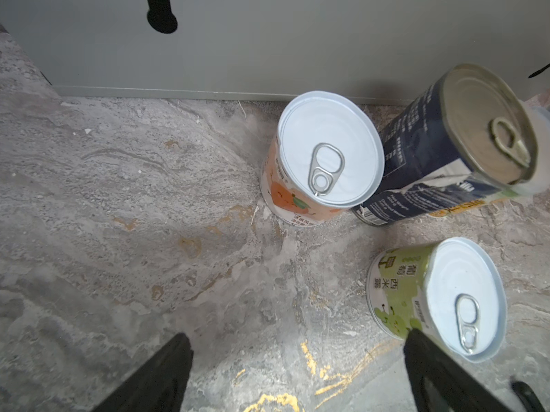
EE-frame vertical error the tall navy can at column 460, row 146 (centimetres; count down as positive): -6.3
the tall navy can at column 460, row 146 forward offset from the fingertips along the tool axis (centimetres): 5.7
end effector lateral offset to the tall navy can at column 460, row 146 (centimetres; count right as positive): 8.5
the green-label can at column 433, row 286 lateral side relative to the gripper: right
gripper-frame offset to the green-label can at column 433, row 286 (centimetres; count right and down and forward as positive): 9.0, 2.0, 5.2
